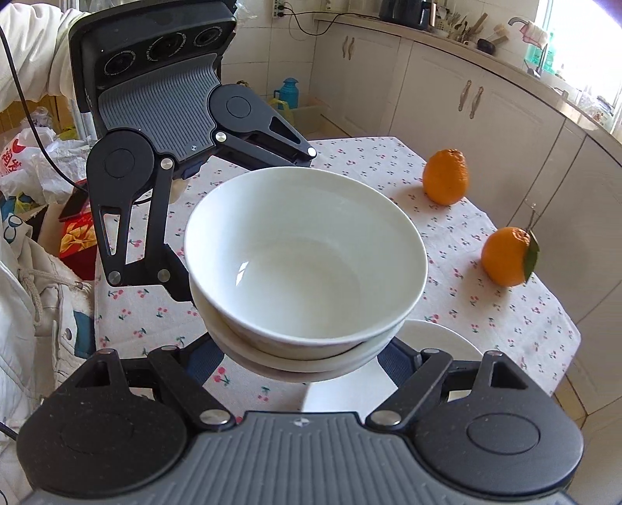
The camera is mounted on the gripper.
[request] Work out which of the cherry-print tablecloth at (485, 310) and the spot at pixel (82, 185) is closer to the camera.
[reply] The cherry-print tablecloth at (485, 310).
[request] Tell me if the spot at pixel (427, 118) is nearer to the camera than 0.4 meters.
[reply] No.
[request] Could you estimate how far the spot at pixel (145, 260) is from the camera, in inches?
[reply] 5.4 inches.
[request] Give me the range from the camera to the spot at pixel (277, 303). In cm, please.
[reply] 13.6 centimeters.
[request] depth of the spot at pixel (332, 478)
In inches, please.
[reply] 1.5 inches.
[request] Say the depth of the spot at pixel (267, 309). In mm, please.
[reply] 133 millimeters.
